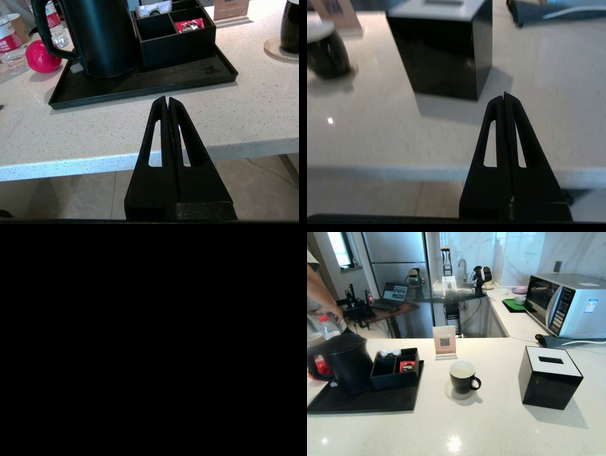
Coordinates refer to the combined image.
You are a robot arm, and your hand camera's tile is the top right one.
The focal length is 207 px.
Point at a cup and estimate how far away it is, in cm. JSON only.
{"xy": [318, 51], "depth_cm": 39.1}
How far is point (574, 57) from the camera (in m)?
0.463
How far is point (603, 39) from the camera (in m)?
0.516
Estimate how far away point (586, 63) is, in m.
0.445
